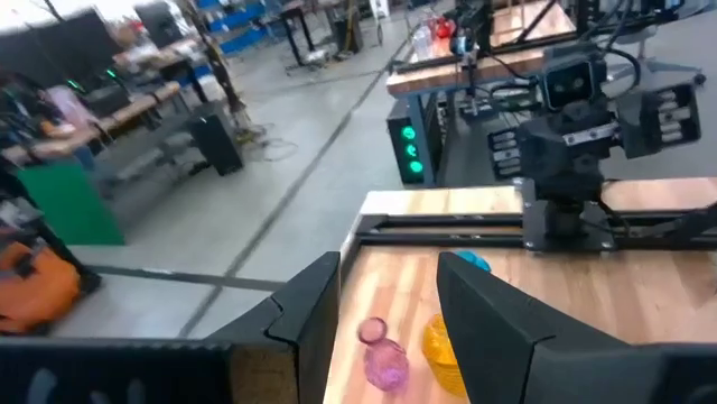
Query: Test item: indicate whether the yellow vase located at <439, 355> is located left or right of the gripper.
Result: Right.
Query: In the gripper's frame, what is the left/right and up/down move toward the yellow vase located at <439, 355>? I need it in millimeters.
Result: Right by 81 millimeters and down by 252 millimeters.
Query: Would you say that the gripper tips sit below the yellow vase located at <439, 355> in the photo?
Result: Nope.
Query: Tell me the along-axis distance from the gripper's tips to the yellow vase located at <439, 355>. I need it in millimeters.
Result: Roughly 240 millimeters.
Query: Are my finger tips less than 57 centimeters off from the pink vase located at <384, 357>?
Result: Yep.
